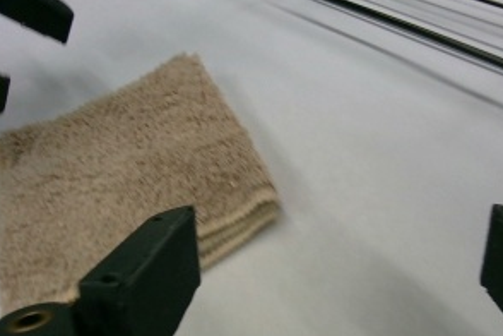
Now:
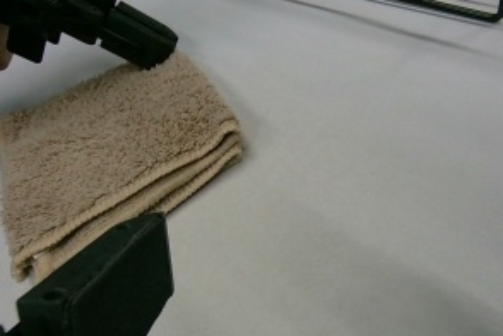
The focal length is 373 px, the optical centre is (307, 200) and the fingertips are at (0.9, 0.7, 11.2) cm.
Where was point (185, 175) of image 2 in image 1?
[212, 242]
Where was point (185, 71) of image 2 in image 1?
[215, 110]
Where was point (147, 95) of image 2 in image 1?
[169, 133]
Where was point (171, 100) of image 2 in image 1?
[197, 143]
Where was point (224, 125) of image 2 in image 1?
[259, 193]
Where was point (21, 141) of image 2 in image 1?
[20, 170]
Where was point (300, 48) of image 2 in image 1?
[344, 91]
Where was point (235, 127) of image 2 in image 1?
[271, 196]
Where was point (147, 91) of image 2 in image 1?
[169, 129]
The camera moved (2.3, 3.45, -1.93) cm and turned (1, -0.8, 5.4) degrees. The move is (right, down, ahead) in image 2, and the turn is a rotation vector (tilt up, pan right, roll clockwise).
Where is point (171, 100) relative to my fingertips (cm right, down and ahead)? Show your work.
Same point in image 1: (197, 143)
Lens distortion: small
With the camera's turn undone = (197, 143) rotated by (-1, 0.8, -5.4) degrees = (198, 160)
Disparity in y = 160 − 100 = 60 px
Pixels from centre = 160 − 200 = -40 px
Depth = (focal length × move down − pixels from centre × move ahead) / disparity = (373 × 3.45 − (-40) × (-1.93)) / 60 = (1286.85 − 77.2) / 60 = 1209.65 / 60 = 20.2 cm
Right of the camera = (x − centre x) × depth / focal length = (171 − 307) × 20.2 / 373 = -7.4 cm
Down from the camera = (y − centre y) × depth / focal length = (100 − 200) × 20.2 / 373 = -5.4 cm
From the fingertips = (right, down, depth) − fingertips = (-7.4, -5.4, 20.2) − (0.9, 0.7, 11.2) = (-8.3, -6.1, 9.0) cm
Between the fingers? no
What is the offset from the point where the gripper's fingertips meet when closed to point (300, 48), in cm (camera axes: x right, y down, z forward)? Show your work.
Same point in image 1: (344, 91)
Lens distortion: small
With the camera's turn undone = (344, 91) rotated by (-1, 0.8, -5.4) degrees = (339, 95)
Disparity in y = 95 − 48 = 47 px
Pixels from centre = 95 − 200 = -105 px
Depth = (focal length × move down − pixels from centre × move ahead) / disparity = (373 × 3.45 − (-105) × (-1.93)) / 47 = (1286.85 − 202.65) / 47 = 1084.2 / 47 = 23.1 cm
Right of the camera = (x − centre x) × depth / focal length = (300 − 307) × 23.1 / 373 = -0.4 cm
Down from the camera = (y − centre y) × depth / focal length = (48 − 200) × 23.1 / 373 = -9.4 cm
From the fingertips = (right, down, depth) − fingertips = (-0.4, -9.4, 23.1) − (0.9, 0.7, 11.2) = (-1.3, -10.1, 11.9) cm
Between the fingers? no
